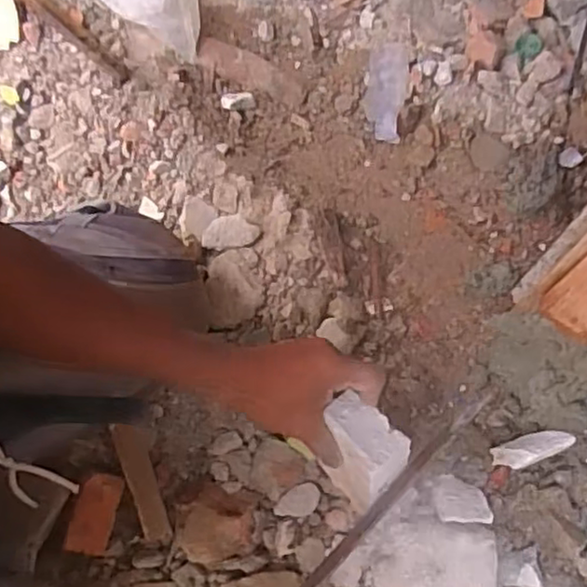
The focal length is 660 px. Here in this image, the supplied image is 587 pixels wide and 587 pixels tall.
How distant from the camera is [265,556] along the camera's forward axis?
1.971ft

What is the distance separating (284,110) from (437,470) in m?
0.448

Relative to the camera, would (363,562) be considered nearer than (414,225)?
Yes

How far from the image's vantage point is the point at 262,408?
50.4cm

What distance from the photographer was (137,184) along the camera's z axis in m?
0.742

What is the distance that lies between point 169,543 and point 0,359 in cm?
27.3

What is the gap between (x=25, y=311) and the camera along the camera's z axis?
427 mm

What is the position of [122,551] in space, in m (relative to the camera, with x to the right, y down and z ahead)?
(-0.164, 0.250, 0.612)

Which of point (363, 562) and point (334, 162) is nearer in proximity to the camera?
point (363, 562)

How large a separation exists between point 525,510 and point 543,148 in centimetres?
39.3

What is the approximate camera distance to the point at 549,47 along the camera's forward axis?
779 millimetres

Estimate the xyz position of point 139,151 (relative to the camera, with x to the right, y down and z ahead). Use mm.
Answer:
(-169, -151, 748)

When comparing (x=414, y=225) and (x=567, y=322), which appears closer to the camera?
(x=567, y=322)

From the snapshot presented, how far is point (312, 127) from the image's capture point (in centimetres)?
80.1

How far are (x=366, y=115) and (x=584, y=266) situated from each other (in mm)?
385

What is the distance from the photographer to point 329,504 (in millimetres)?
610

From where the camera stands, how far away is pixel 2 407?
479 mm

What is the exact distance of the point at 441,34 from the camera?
30.88 inches

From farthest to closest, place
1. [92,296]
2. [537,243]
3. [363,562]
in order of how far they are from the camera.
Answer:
[537,243], [363,562], [92,296]

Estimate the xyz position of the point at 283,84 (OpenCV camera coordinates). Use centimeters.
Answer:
(-1.1, -24.4, 82.1)

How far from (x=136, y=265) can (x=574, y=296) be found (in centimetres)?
35.8

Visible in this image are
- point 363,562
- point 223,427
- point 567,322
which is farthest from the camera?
point 223,427

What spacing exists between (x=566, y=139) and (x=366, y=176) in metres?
0.221
